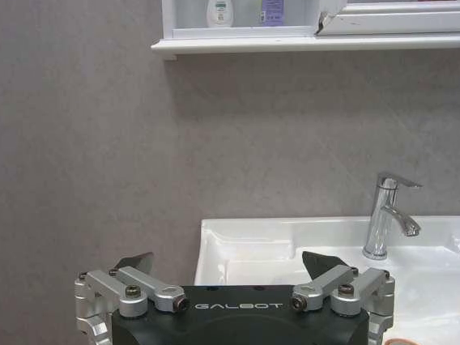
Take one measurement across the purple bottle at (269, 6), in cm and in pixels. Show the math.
True size ≈ 4.0 cm
Opposite edges: (261, 6), (283, 6)
Size in pixels = 283 − 261 = 22 px
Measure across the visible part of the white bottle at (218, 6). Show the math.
True size ≈ 4.6 cm
Opposite edges: (207, 6), (232, 6)
Size in pixels = 232 − 207 = 25 px
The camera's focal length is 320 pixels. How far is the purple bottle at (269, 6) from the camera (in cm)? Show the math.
Distance = focal length × true size ÷ size in pixels = 320 × 4.0 ÷ 22 = 58.2 cm
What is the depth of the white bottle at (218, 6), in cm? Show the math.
Distance = focal length × true size ÷ size in pixels = 320 × 4.6 ÷ 25 = 58.9 cm
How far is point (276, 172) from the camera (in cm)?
74.8
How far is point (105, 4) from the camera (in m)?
0.66
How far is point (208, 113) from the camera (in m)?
0.71
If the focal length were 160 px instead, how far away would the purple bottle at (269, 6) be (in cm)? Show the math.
Distance = focal length × true size ÷ size in pixels = 160 × 4.0 ÷ 22 = 29.1 cm
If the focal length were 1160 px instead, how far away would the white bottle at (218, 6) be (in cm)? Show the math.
Distance = focal length × true size ÷ size in pixels = 1160 × 4.6 ÷ 25 = 213.4 cm
